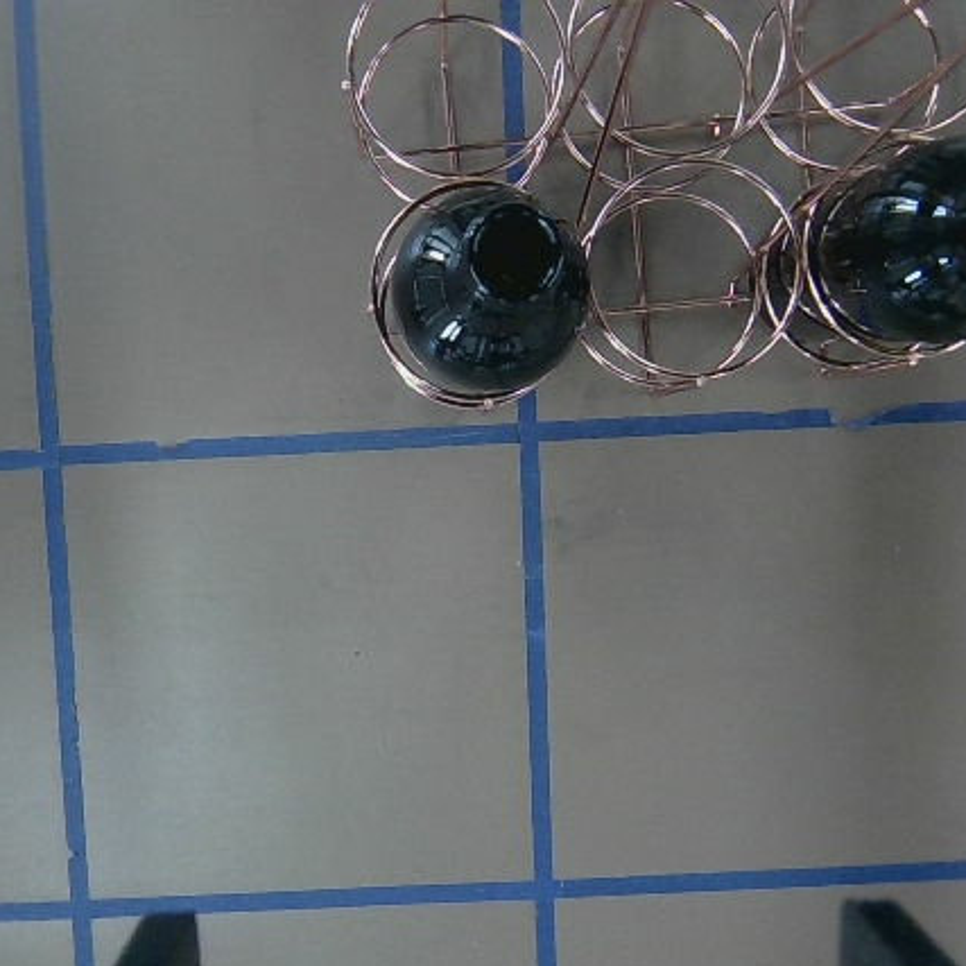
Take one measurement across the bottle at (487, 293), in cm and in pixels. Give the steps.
Real size ≈ 6.9 cm
Opposite edges: (410, 232), (563, 353)
Apparent size = √((563 - 410)² + (353 - 232)²) = 195 px
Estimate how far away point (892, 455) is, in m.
0.531
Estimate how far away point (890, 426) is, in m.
0.530
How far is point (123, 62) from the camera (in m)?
0.519
